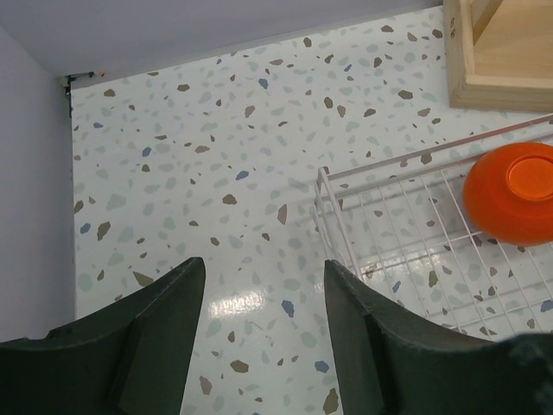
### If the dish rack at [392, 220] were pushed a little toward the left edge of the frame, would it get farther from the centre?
No

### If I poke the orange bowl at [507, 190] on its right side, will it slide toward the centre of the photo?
Yes

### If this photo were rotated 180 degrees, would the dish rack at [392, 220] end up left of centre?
Yes

